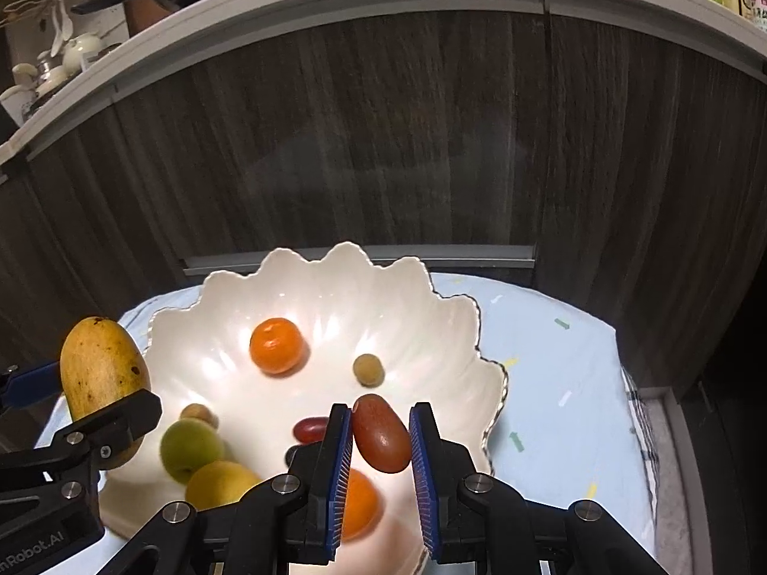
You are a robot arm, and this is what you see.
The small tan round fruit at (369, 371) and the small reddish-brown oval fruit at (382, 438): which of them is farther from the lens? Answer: The small tan round fruit
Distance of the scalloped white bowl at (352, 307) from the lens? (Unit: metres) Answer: 0.295 metres
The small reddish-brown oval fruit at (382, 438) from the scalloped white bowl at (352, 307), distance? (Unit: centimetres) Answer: 19.3 centimetres
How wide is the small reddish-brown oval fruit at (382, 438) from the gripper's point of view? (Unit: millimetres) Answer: 17 millimetres
